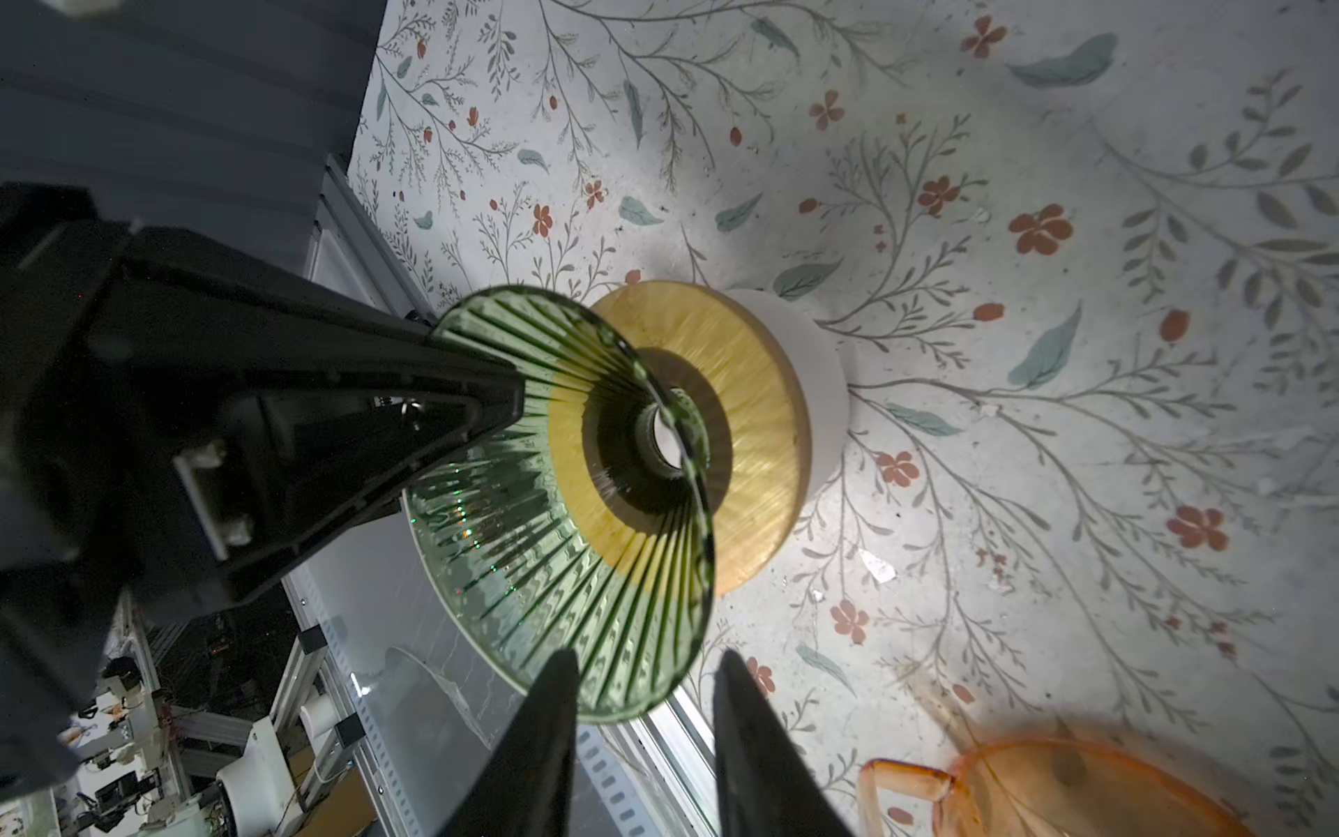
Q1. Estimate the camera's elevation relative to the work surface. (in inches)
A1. The camera is at 8.8 inches.

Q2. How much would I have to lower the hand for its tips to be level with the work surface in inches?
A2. The drop is 6.0 inches.

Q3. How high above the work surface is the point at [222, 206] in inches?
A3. Its height is 2.8 inches.

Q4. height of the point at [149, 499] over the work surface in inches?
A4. It's 8.2 inches up.

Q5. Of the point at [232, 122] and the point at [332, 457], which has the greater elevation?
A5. The point at [332, 457] is higher.

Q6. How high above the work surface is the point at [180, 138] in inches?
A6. Its height is 4.1 inches.

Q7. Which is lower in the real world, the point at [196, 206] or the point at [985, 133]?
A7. The point at [985, 133] is lower.

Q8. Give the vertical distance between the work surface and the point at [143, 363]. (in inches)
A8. It's 8.2 inches up.

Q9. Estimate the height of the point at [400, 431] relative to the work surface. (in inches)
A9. It's 6.3 inches up.

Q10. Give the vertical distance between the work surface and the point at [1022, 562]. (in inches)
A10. Its height is 0.0 inches.

